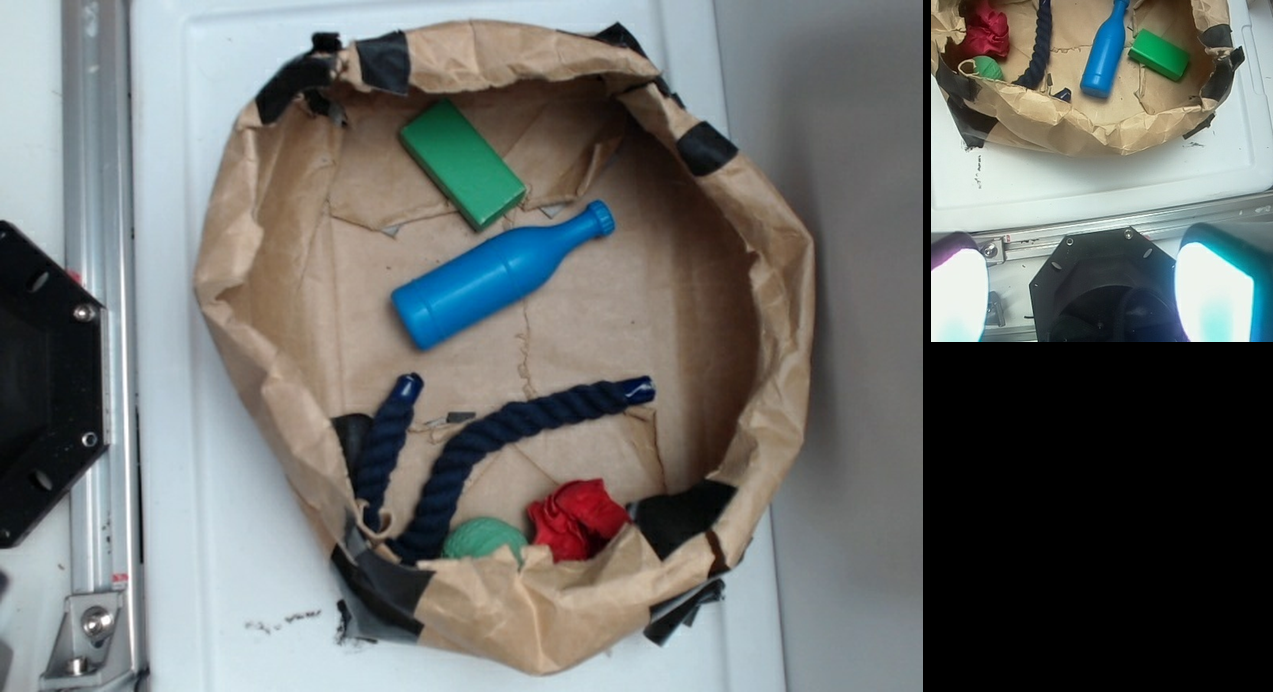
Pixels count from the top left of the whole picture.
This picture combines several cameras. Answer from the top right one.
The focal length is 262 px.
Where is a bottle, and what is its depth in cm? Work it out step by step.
Location: (1103, 49)
Edge pixels: (1093, 41), (1122, 50)
Span in the image = sqrt((1122 - 1093)**2 + (50 - 41)**2) = 30 px
Real span ~ 3.2 cm
Distance = focal length * real span / span in the image = 262 * 3.2 / 30 = 27.9 cm
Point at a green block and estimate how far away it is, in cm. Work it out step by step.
Location: (1159, 54)
Edge pixels: (1134, 42), (1185, 69)
Span in the image = sqrt((1185 - 1134)**2 + (69 - 42)**2) = 58 px
Real span ~ 6.2 cm
Distance = focal length * real span / span in the image = 262 * 6.2 / 58 = 28.0 cm
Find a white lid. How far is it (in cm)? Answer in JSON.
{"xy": [1094, 183], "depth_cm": 27.9}
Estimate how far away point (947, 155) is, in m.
0.282
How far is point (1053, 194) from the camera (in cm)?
27.9
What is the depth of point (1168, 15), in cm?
28.7
